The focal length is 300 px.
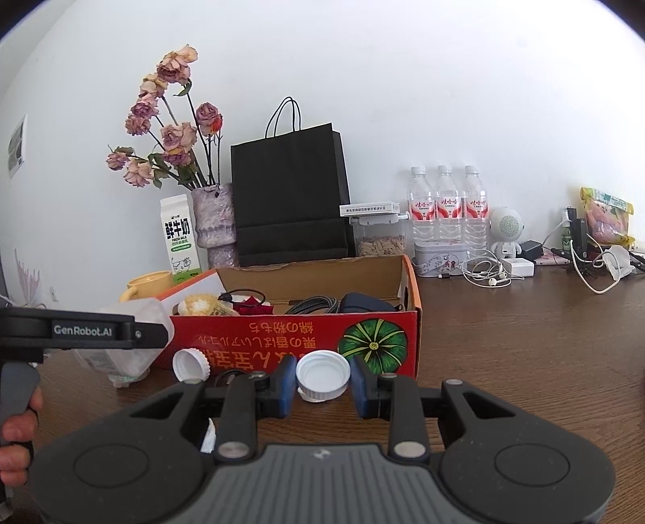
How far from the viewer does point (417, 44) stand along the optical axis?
51.9 centimetres

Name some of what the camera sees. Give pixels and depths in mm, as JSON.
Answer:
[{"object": "white bottle cap", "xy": [322, 375], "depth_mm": 133}]

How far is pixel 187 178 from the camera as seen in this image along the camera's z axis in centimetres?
64.2

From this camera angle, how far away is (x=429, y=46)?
51.2 centimetres

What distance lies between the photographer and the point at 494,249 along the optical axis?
604mm

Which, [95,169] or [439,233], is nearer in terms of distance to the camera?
[439,233]

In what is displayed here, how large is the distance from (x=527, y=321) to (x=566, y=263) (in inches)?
15.33

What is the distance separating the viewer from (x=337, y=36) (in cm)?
55.2

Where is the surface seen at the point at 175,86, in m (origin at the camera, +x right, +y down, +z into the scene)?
(-0.454, -0.631, 0.677)

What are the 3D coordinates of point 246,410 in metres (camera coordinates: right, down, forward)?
(-0.020, 0.031, 0.073)

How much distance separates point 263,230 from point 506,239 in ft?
1.79

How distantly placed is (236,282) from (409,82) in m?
0.60

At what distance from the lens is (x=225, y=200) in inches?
25.57

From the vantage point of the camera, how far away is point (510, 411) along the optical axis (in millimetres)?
66

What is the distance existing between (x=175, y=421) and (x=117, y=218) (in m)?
1.12

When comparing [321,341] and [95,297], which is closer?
[321,341]

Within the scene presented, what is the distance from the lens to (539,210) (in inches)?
22.65
